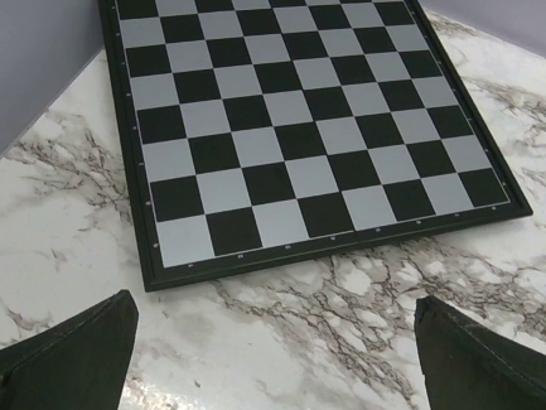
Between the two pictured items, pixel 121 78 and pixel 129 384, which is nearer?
pixel 129 384

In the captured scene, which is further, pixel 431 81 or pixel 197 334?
pixel 431 81

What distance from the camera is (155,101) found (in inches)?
16.52

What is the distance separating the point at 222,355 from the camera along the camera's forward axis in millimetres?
336

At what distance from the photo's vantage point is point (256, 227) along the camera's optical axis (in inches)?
14.45

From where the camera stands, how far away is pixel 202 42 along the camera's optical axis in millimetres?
460

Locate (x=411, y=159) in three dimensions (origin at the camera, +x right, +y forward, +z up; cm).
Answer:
(11.7, 41.7, 3.8)

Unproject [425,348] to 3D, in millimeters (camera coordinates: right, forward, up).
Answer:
(43, 134, -40)

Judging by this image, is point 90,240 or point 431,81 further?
point 431,81

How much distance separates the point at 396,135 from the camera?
1.406ft

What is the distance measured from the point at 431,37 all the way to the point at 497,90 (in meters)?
0.087

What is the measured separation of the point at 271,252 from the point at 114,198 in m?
0.132

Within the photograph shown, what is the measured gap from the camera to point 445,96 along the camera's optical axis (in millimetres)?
461

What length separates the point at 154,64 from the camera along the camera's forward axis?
0.441m

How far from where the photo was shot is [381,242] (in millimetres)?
377

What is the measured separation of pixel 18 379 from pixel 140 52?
15.79 inches

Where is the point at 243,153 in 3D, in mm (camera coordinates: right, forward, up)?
(-23, 400, 40)

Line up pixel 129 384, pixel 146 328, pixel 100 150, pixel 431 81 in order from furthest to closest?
pixel 431 81 → pixel 100 150 → pixel 146 328 → pixel 129 384

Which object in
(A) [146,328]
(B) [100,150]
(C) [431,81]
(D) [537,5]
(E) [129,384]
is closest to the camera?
(E) [129,384]

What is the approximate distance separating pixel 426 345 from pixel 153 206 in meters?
0.271

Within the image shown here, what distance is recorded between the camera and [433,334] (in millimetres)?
128

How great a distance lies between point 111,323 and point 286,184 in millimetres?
269

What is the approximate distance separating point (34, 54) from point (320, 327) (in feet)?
1.091
